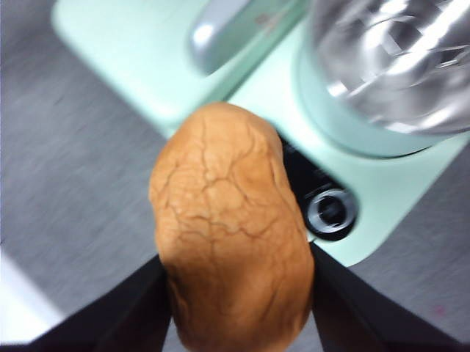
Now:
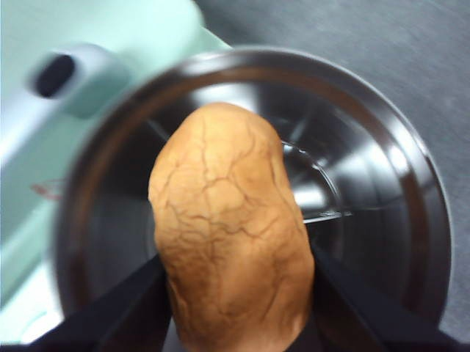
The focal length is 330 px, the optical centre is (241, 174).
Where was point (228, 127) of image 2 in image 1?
moved
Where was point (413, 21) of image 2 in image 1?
out of view
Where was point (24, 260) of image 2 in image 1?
[233, 78]
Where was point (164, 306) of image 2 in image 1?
on the gripper
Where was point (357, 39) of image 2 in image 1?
out of view
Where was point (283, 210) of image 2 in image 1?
moved
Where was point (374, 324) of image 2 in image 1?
on the gripper
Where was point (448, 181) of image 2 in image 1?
out of view
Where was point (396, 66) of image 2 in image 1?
out of view
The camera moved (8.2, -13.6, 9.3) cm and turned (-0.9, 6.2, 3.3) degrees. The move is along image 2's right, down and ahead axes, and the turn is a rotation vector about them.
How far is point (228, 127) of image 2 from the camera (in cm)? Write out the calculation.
Match in image 1: it moved, so can't triangulate
Depth ~ 10.4 cm
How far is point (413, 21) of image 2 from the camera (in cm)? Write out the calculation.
Match in image 1: out of view, so can't triangulate
Depth ~ 30.1 cm
